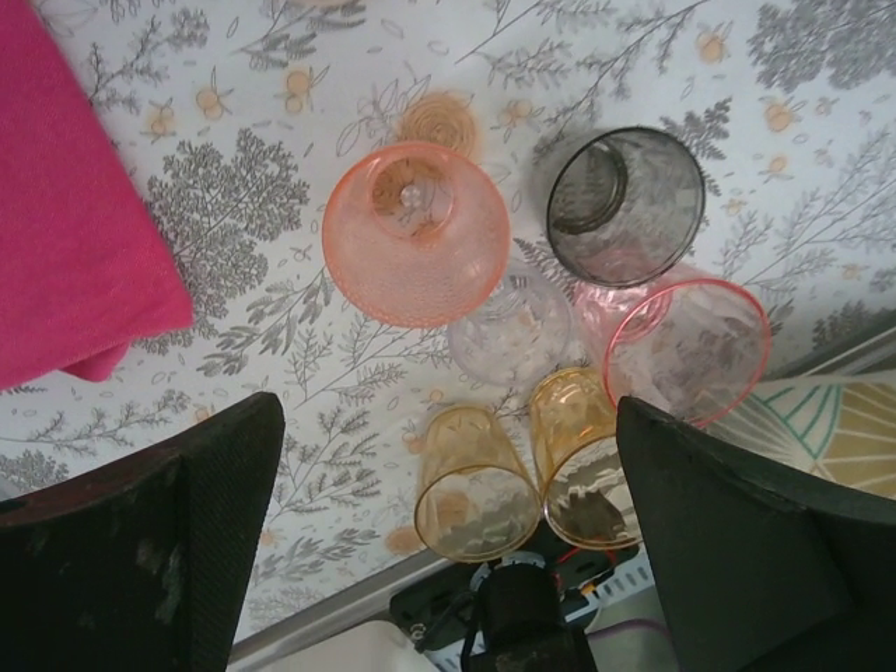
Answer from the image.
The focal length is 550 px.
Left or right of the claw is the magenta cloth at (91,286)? left
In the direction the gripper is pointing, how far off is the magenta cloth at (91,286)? 122mm
